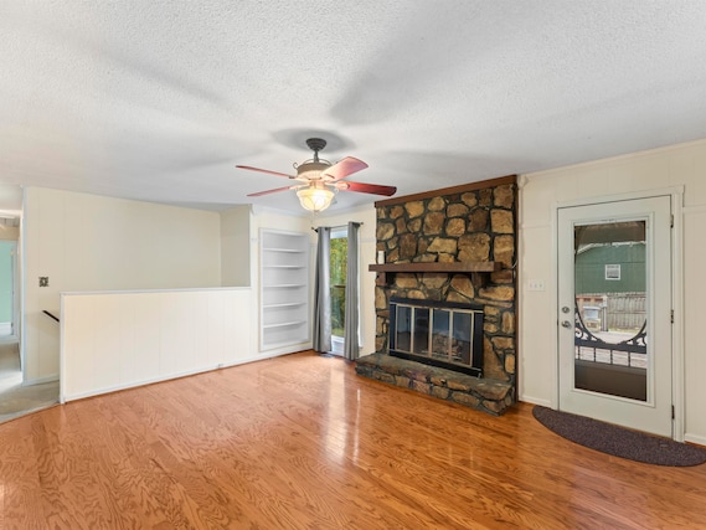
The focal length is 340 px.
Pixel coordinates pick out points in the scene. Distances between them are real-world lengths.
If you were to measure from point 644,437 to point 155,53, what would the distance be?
446 cm

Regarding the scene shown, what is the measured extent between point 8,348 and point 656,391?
9863 millimetres

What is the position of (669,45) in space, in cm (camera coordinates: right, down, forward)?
(150, -104, 161)

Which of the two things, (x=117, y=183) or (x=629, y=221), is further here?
(x=117, y=183)

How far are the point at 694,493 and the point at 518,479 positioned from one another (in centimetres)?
109

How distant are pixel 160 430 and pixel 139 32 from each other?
3.09 meters

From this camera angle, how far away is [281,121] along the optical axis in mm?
2409

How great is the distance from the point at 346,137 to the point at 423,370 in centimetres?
283

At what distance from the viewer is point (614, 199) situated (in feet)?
10.5

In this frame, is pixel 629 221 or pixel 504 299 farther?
pixel 504 299

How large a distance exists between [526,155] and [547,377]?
2.30 metres

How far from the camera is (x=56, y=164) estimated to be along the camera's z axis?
3.44 m

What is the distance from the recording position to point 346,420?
10.9 feet

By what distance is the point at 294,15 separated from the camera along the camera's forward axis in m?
1.44

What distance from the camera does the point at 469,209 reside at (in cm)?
413

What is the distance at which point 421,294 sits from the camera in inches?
181

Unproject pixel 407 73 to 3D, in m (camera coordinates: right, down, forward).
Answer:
(0.29, -1.03, 1.84)

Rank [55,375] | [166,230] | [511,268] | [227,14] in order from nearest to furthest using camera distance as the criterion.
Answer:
[227,14] < [511,268] < [55,375] < [166,230]

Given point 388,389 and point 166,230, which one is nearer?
point 388,389

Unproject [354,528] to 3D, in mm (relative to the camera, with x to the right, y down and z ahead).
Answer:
(9, 1478, 1930)

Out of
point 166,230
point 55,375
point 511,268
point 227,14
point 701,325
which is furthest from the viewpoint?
point 166,230

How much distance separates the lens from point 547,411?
3.49 m

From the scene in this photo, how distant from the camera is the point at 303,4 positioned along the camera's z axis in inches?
54.3
